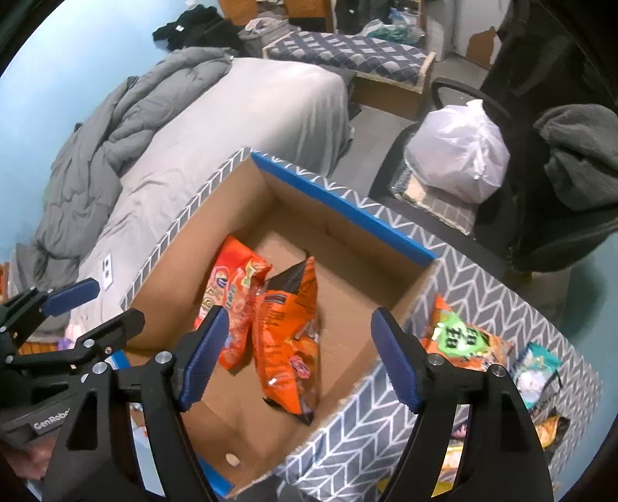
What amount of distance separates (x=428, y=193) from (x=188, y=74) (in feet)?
4.081

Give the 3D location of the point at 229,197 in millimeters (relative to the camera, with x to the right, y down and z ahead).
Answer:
(-79, -58, 258)

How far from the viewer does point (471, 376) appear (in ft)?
0.198

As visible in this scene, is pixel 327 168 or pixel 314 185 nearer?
pixel 314 185

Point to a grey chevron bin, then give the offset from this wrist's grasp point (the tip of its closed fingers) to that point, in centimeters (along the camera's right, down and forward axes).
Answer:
(386, 417), offset (10.2, 16.2, 8.5)

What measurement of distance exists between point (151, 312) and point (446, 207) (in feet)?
1.931

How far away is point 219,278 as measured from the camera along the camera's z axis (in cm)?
27.6

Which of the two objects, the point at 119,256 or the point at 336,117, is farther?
the point at 336,117

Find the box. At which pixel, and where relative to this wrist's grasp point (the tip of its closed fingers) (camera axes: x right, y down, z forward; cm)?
[347, 219], offset (4.4, -6.4, 9.3)

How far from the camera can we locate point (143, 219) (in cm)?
74.1

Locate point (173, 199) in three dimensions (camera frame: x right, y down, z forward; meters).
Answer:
(-0.440, -0.171, 0.735)

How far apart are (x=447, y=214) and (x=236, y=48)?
180.8 cm

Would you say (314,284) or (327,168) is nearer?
(314,284)

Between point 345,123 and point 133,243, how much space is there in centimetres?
108.1

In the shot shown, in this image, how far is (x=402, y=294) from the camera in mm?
251

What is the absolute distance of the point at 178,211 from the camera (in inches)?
27.92

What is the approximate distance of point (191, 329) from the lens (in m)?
0.296

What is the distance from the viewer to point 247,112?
2.690 ft

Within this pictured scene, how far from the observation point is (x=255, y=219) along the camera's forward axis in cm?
31.9
